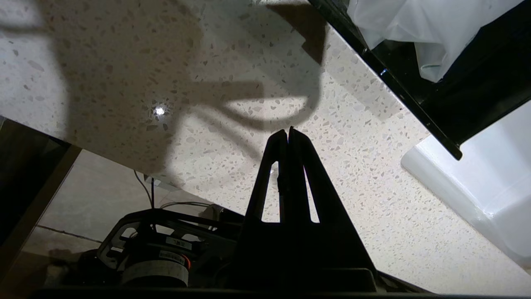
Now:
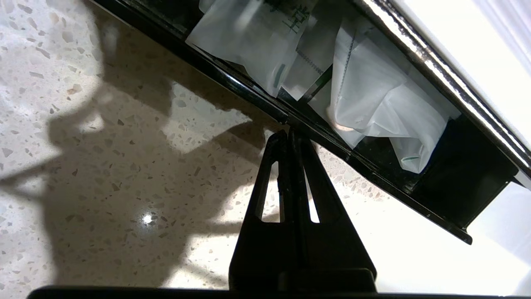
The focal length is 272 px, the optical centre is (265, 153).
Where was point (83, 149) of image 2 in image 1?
out of view
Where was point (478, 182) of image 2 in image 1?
moved
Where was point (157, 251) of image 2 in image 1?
[233, 38]
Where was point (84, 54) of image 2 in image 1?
out of view
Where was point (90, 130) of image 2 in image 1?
out of view
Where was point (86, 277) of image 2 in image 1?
[154, 54]
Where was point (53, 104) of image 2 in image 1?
out of view
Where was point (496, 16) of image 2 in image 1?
out of view
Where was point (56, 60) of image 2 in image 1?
out of view
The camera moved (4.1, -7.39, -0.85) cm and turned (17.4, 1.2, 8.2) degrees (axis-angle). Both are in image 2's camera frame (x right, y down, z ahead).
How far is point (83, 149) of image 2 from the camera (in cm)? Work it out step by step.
Same point in image 1: out of view, so can't triangulate
Estimated depth ≈ 13.7 cm
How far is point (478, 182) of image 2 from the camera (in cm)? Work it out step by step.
Same point in image 1: it moved, so can't triangulate
Estimated depth ≈ 13.6 cm
